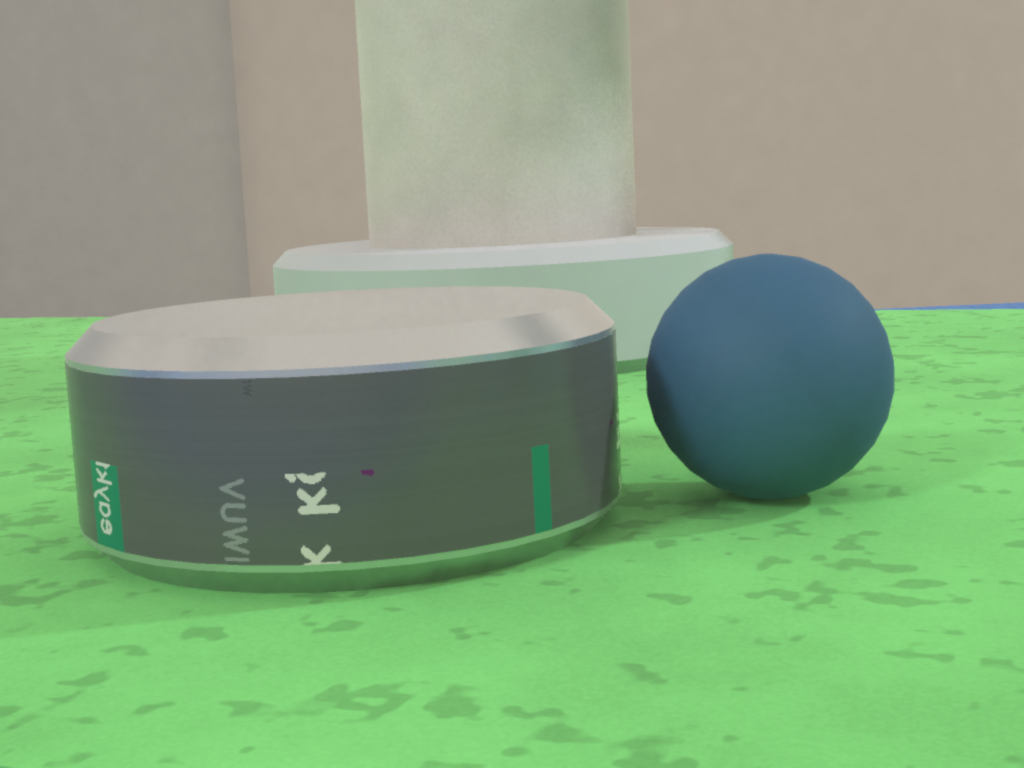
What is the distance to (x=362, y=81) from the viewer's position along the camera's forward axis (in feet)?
1.41

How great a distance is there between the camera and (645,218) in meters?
3.80

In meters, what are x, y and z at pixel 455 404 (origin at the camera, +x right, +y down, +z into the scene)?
(-0.007, 0.003, 0.195)

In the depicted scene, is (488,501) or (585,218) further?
(585,218)

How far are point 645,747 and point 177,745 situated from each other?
0.05 m

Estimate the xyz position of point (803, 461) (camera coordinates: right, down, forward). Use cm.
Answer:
(4.5, 1.2, 22.5)

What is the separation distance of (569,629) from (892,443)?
125 millimetres

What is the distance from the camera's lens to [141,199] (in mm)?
4296

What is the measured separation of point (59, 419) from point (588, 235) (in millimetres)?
153

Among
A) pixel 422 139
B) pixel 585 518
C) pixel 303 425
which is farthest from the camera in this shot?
pixel 422 139

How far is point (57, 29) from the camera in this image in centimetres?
403.2

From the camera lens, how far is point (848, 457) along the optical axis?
0.748ft

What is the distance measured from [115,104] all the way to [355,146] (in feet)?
2.27

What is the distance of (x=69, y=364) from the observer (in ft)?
0.70

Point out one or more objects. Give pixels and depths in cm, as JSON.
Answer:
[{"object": "ball", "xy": [770, 376], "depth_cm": 22.0}]

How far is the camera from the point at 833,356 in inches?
8.69

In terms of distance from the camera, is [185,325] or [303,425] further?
[185,325]

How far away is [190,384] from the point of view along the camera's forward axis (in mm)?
193
